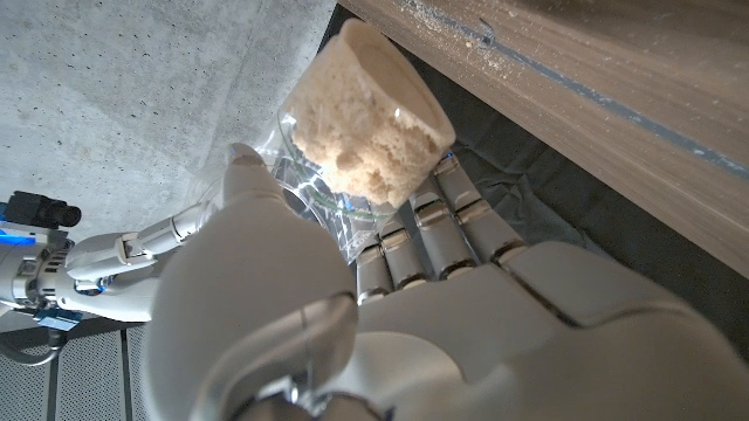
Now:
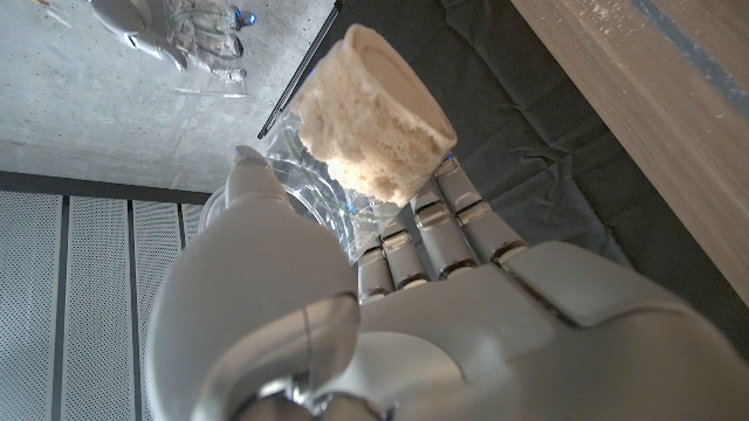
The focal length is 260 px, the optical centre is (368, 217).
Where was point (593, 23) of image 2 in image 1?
[494, 73]
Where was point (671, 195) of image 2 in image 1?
[619, 187]
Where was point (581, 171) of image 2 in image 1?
[538, 186]
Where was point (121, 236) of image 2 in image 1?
[115, 371]
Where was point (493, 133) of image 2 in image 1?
hidden
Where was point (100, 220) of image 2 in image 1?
[93, 359]
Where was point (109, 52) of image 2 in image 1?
[99, 193]
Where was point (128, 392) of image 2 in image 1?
out of view
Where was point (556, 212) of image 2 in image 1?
[530, 228]
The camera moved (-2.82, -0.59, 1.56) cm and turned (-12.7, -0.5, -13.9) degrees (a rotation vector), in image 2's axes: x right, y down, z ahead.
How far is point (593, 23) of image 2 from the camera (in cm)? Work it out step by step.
Same point in image 1: (494, 73)
Lens distortion: small, but non-square pixels can throw off triangulation
Estimated depth ≈ 26.3 cm
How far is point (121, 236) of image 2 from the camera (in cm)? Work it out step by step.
Same point in image 1: (115, 371)
Lens distortion: small, but non-square pixels can throw off triangulation
Estimated depth ≈ 117.8 cm
